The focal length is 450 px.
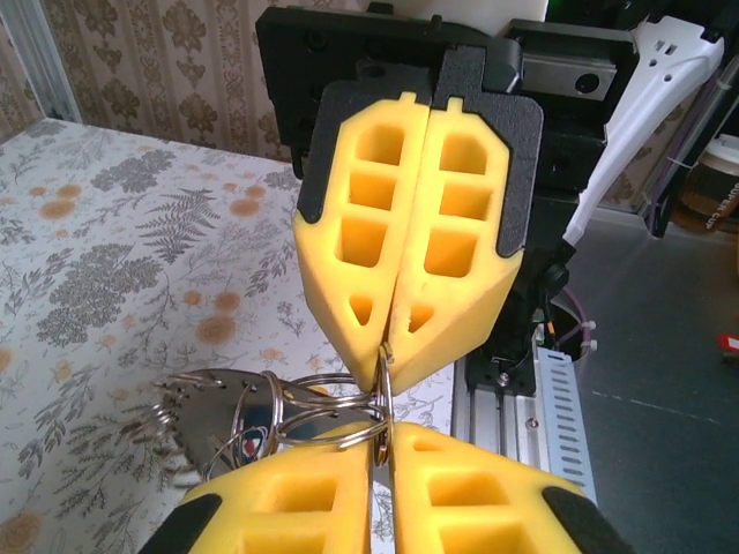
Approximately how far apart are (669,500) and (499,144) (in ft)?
1.457

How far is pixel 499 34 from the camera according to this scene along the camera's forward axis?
0.127m

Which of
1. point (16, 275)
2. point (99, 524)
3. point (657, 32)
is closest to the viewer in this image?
point (99, 524)

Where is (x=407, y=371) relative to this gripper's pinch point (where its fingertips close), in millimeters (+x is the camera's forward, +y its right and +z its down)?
(1, 5, -15)

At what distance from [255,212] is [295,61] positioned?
522mm

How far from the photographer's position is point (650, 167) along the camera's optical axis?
0.693 m

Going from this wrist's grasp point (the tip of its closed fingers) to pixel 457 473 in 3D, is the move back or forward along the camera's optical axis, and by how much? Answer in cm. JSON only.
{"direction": "back", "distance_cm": 2.2}

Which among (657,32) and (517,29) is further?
(657,32)

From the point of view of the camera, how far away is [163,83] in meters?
0.743

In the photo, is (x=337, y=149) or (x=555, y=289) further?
(x=555, y=289)

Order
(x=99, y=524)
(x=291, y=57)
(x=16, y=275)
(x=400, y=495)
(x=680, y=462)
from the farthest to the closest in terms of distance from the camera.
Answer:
(x=16, y=275) → (x=680, y=462) → (x=99, y=524) → (x=291, y=57) → (x=400, y=495)

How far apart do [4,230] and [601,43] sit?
670 mm

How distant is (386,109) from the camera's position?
0.107 metres

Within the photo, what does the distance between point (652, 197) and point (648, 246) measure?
8.5cm

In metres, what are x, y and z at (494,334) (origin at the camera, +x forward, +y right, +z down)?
(0.494, 0.133, 0.062)

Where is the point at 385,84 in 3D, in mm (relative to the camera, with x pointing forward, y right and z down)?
(110, 3, -47)

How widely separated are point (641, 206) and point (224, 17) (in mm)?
707

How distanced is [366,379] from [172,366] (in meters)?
0.403

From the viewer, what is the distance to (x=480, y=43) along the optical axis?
4.41 inches

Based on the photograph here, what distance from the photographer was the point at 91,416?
39.6cm

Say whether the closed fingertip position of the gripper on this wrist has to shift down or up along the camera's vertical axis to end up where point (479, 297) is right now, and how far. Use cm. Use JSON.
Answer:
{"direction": "up", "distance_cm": 3.0}

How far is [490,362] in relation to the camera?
476 millimetres

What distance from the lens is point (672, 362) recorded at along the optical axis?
1.684 ft

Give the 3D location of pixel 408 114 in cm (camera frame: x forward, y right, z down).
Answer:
(10.6, 0.8, -3.8)

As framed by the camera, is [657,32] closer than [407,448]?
No

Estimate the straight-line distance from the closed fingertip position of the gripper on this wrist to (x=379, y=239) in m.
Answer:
0.044

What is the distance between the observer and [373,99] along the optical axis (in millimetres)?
108
